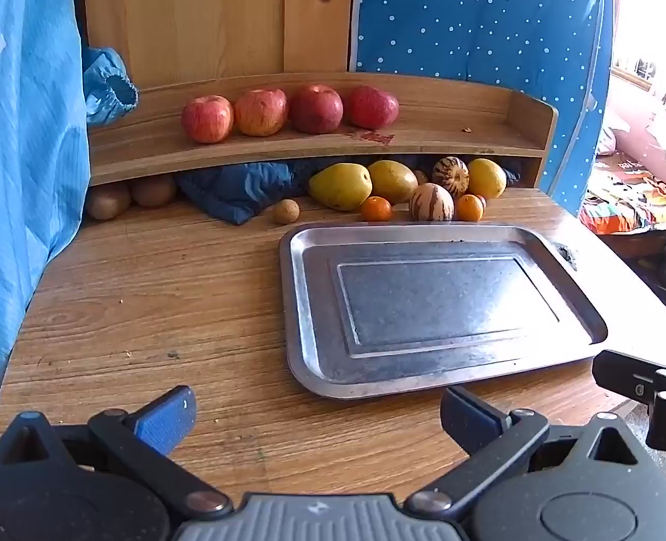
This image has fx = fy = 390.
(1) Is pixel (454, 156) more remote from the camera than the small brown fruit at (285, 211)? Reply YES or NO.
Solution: YES
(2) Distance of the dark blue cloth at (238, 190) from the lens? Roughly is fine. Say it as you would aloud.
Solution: four hundred twenty-five millimetres
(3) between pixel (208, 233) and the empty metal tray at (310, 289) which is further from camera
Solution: pixel (208, 233)
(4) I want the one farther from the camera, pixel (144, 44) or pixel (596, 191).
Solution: pixel (596, 191)
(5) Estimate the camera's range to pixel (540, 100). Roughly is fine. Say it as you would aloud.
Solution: five hundred twelve millimetres
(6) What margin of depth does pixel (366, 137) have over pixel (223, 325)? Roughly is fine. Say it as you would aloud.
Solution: one hundred seventy-two millimetres
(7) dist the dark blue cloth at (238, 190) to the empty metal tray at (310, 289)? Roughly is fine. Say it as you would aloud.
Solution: one hundred sixty-two millimetres
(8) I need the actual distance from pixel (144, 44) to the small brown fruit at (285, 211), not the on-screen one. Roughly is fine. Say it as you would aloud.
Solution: three hundred ten millimetres
